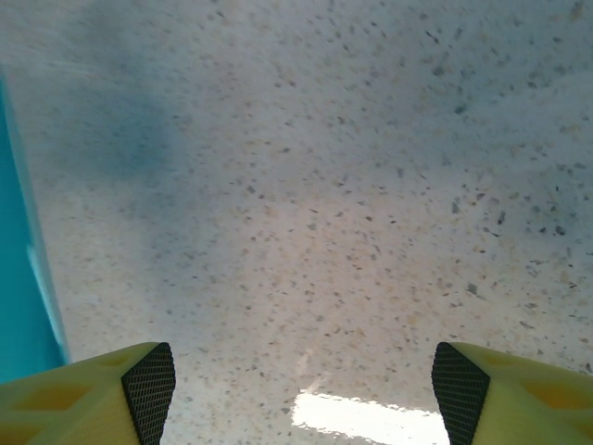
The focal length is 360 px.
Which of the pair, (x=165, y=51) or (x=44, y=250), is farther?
(x=44, y=250)

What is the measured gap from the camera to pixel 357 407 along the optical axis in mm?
163

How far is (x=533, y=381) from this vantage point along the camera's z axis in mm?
68

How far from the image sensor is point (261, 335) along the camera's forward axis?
0.618 feet

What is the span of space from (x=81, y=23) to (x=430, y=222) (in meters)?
0.278

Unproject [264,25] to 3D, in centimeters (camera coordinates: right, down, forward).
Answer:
(-1.7, -9.9, 17.8)

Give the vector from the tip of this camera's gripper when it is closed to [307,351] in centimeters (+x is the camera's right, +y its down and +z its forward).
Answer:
(0.3, 2.6, 8.2)

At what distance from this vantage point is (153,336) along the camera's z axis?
0.233 metres

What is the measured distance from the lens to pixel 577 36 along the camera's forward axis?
11.7 cm

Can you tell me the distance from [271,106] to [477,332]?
13.5 centimetres

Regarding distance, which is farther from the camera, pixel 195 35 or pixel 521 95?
pixel 195 35

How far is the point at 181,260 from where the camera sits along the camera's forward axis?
21.6cm

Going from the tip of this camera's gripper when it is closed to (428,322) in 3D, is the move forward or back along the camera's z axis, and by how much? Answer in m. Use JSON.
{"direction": "forward", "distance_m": 0.052}

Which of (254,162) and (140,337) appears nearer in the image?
(254,162)

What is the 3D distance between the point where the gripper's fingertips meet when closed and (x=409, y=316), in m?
0.072

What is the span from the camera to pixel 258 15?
180mm

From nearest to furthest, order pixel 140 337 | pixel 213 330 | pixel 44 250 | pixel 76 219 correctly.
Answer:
pixel 213 330 → pixel 140 337 → pixel 76 219 → pixel 44 250

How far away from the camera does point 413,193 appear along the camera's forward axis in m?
0.146

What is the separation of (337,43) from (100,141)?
18.3 cm

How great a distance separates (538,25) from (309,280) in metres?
0.131

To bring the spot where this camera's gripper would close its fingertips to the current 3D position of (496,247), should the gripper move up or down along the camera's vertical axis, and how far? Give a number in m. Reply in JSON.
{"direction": "up", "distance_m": 0.027}

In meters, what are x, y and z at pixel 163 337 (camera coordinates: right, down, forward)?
(-0.085, 0.071, 0.228)

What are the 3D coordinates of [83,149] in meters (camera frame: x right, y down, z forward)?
(-0.157, -0.056, 0.263)

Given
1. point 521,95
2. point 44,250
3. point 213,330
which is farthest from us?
point 44,250

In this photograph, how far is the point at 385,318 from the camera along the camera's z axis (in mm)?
154

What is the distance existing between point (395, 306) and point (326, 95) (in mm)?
97

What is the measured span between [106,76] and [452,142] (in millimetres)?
230
